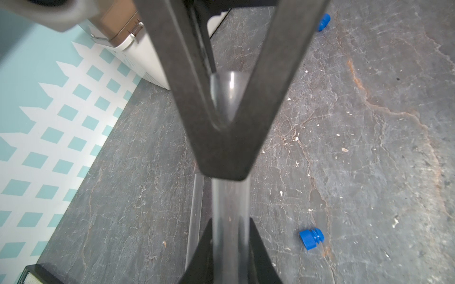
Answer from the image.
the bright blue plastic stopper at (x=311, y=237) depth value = 16 cm
